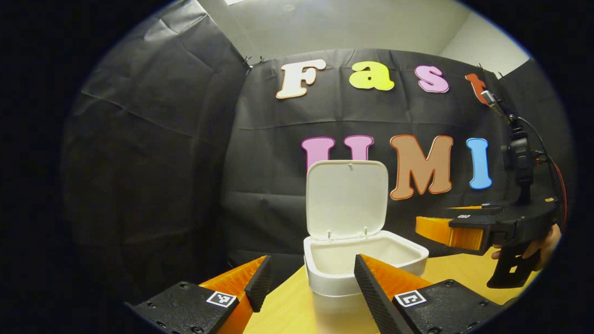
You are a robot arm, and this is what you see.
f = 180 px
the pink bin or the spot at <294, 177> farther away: no pink bin in view
pixel of the white desktop bin: <342, 281>
camera-to-spot at <304, 281> distance: 49 centimetres
the spot at <224, 164> z-depth: 80 centimetres
